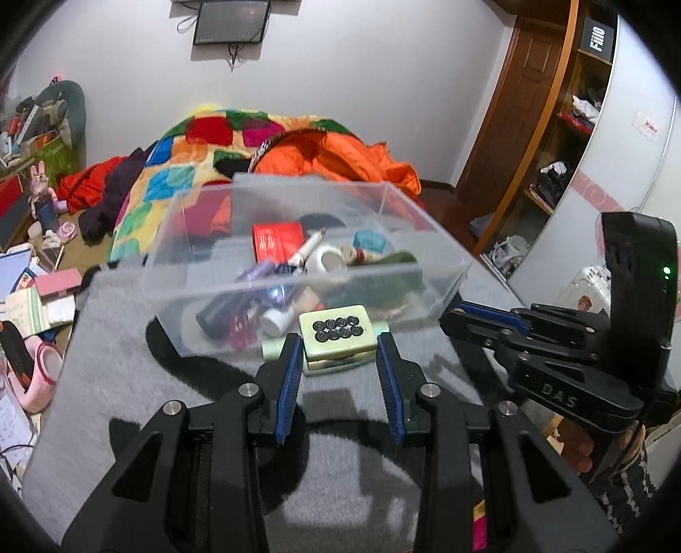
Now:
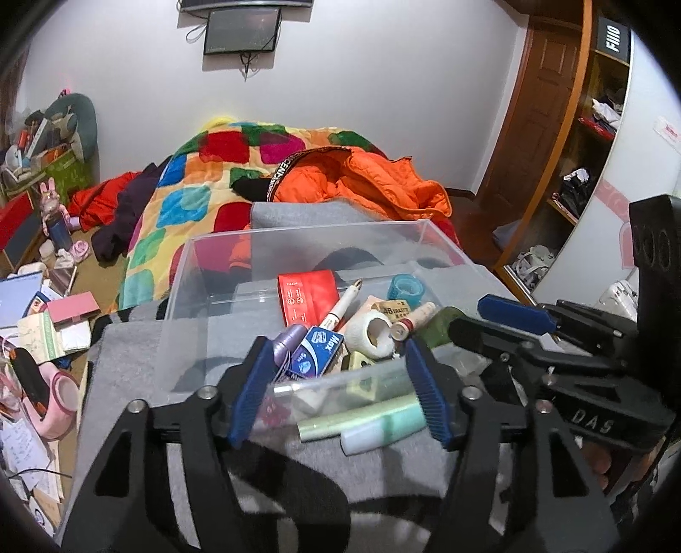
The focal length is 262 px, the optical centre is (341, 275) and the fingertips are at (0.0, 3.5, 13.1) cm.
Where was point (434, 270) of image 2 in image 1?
[398, 231]
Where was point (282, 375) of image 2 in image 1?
[252, 301]
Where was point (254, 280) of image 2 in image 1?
[232, 238]
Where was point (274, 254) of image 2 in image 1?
[252, 217]
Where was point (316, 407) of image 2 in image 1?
[280, 327]
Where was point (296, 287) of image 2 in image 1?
[268, 234]
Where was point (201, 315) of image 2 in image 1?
[183, 262]
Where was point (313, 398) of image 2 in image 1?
[279, 319]
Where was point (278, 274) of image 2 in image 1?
[253, 225]
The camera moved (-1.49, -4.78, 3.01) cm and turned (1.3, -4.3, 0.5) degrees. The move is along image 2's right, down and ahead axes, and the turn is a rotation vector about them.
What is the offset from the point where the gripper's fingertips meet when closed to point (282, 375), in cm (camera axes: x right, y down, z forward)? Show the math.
Match in image 1: (252, 301)
Lens distortion: too large to triangulate
Estimated depth ≈ 17.9 cm
Right of the camera ≈ -4.3 cm
Down from the camera ≈ 7.4 cm
From the fingertips = (right, down, depth) − fingertips = (-4.3, 7.4, 17.9) − (0.0, 3.5, 13.1) = (-4.3, 3.9, 4.8) cm
Between the fingers? no
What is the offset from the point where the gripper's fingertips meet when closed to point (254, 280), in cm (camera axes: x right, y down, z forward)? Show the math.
Match in image 1: (232, 238)
Lens distortion: too large to triangulate
Estimated depth ≈ 25.9 cm
Right of the camera ≈ -8.9 cm
Down from the camera ≈ 0.6 cm
From the fingertips = (right, down, depth) − fingertips = (-8.9, 0.6, 25.9) − (0.0, 3.5, 13.1) = (-8.9, -2.9, 12.8) cm
Between the fingers? no
